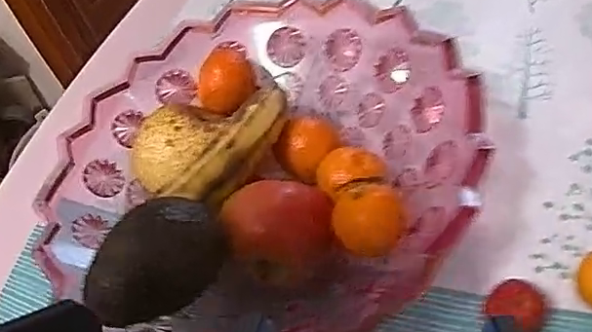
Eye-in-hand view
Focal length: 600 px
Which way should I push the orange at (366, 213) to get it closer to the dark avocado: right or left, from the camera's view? left
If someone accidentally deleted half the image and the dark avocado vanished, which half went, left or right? left
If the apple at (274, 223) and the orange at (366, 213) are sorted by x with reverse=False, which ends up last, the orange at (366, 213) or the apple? the orange
